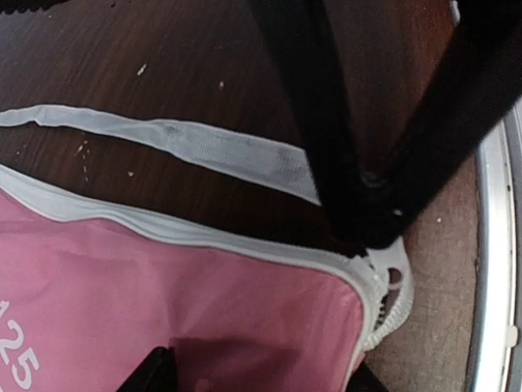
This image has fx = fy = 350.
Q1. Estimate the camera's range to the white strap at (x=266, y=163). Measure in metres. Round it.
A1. 0.14

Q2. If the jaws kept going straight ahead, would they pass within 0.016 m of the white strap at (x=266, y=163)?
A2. No.

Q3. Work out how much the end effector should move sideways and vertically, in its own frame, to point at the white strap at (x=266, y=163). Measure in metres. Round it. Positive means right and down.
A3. (0.01, -0.04)

